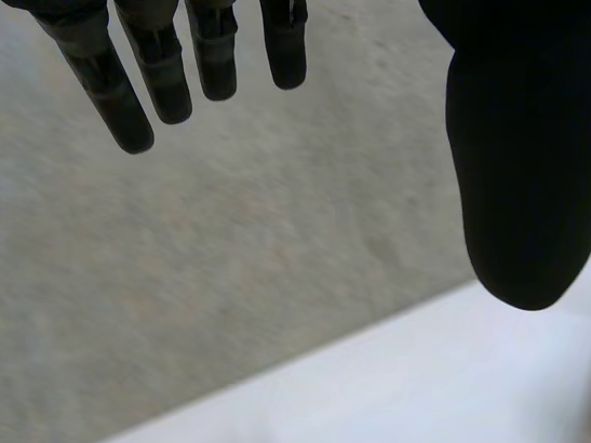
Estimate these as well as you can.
camera distance: the spot at [397, 377] less than the spot at [370, 257]? Reply YES or NO. Answer: YES
Looking at this photo, what's the depth of the spot at [278, 218]? [millimetres] Answer: Estimated at 576 mm.
Please tell me the depth of the spot at [150, 200] as seen from the camera. [millimetres] Answer: Close to 532 mm.
